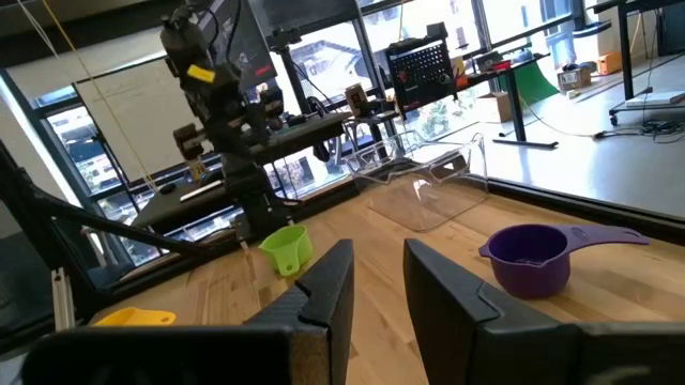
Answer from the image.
In 'the green cup @ (x=286, y=247) is ___ the camera than the purple measuring cup @ (x=529, y=249)', which phrase, closer to or farther from, would make the sentence right?
(A) closer to (B) farther from

(B)

If the arm picks up objects in order from the left of the image to the right, which does it grab first, the purple measuring cup @ (x=529, y=249) or the green cup @ (x=286, y=247)?
(A) the purple measuring cup (B) the green cup

(B)

To keep a tool well away from the purple measuring cup @ (x=529, y=249), on which side of the green cup @ (x=286, y=247) should it wait, left or right in the image?
(A) right (B) left

(B)

